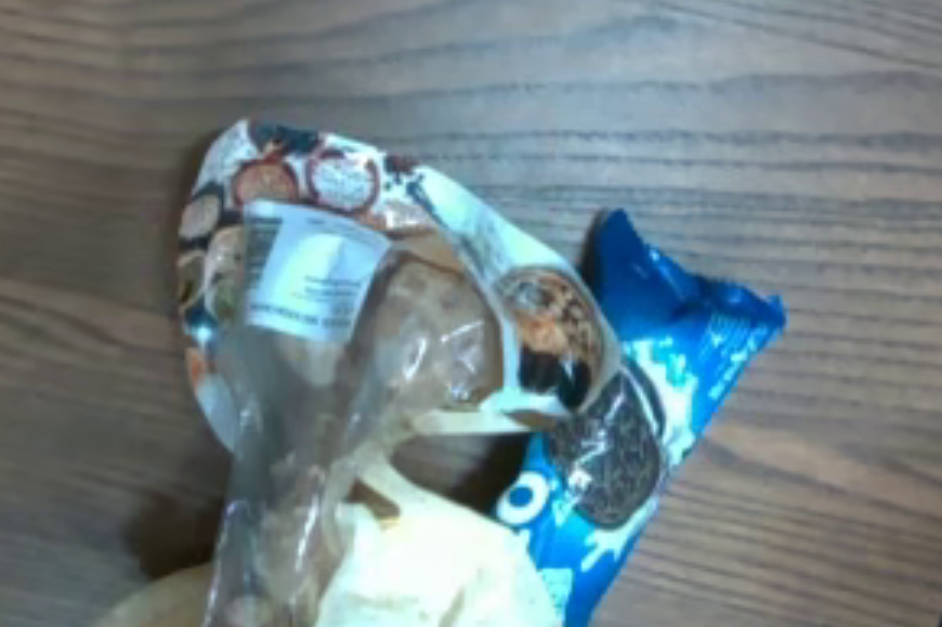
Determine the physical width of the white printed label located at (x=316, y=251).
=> 1.3 in
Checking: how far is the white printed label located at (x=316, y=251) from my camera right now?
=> 11.4 in
